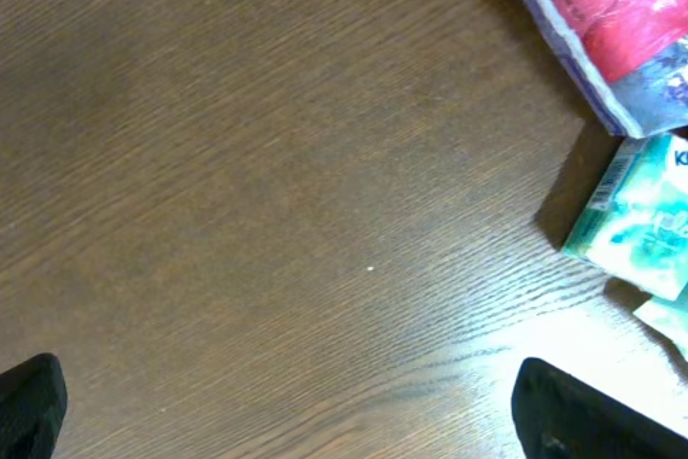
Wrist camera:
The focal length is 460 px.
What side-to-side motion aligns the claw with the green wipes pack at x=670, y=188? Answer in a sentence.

The left-right offset of the green wipes pack at x=670, y=188 with respect to the end effector is 7.4 inches right.

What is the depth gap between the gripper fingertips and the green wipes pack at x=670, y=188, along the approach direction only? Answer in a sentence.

Only counting the approach direction, the green wipes pack at x=670, y=188 is forward of the fingertip plane by 5.5 inches.

